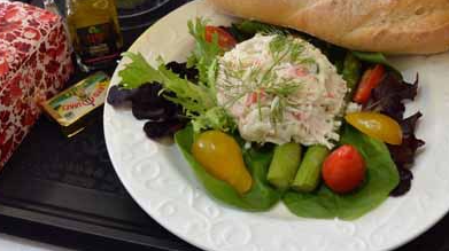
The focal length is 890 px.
Relative to the camera, the bread loaf sits at a depth of 512 mm.
The length of the mixed salad greens at (278, 119) is about 163 mm.
Seen from the camera, the white plate lies at a depth of 435 mm.
distance from the mixed salad greens at (278, 119) to the white plate at (277, 225) is roughly 61 mm
